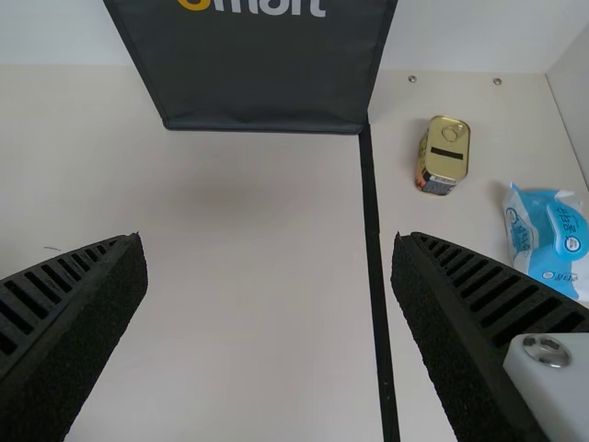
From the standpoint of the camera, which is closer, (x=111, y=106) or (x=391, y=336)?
(x=391, y=336)

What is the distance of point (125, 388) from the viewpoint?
1.283 ft

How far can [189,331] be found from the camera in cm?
41.7

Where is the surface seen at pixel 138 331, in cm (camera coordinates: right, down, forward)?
(-18.1, 12.8, 41.6)

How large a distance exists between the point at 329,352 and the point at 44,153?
1.579ft

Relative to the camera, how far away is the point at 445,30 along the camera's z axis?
532 millimetres

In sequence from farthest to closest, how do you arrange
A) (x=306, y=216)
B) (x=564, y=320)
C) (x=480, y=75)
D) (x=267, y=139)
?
(x=480, y=75) > (x=267, y=139) > (x=306, y=216) > (x=564, y=320)

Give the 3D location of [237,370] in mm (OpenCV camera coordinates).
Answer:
(-64, 167, 401)

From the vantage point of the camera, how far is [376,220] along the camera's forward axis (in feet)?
1.58

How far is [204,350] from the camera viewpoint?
1.341ft

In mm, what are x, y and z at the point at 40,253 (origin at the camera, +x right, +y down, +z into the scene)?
(-323, 42, 454)

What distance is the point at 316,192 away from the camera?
19.50 inches

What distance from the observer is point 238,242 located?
46.4 centimetres

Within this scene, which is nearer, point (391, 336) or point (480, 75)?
point (391, 336)

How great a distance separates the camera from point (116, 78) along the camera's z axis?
0.57m

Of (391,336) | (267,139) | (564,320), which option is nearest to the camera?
(564,320)

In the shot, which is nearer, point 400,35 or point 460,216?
point 460,216

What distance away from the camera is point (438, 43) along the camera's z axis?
551 mm

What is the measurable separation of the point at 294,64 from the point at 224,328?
0.32m

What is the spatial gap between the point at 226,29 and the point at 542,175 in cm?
47.1

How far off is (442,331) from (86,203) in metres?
0.51

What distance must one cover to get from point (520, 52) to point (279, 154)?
1.364ft

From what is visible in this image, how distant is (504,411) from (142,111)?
0.59m
